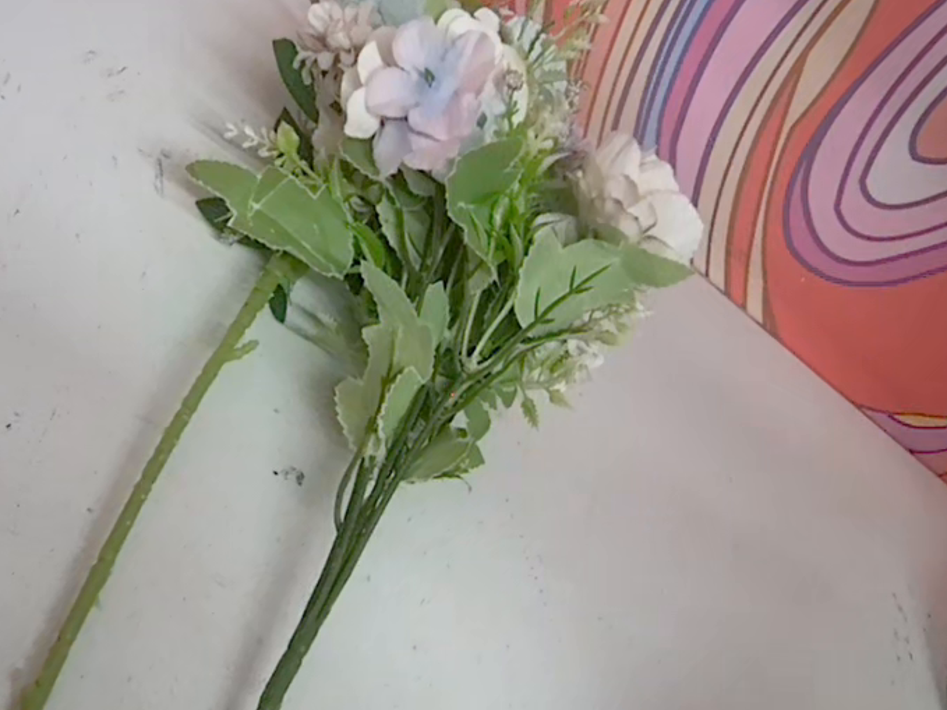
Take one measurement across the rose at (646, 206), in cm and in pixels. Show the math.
Actual size ≈ 5.0 cm
Endpoints: (581, 159), (698, 244)
Size in the image = √((698 − 581)² + (244 − 159)²) = 145 px
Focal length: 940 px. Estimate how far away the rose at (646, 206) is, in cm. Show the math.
Distance from the camera = focal length × actual size / size in the image = 940 × 5.0 / 145 = 32.4 cm
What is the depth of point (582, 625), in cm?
38.5
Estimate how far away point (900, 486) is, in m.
0.666
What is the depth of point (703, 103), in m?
0.584
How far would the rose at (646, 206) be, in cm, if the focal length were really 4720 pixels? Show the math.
Distance from the camera = focal length × actual size / size in the image = 4720 × 5.0 / 145 = 162.8 cm
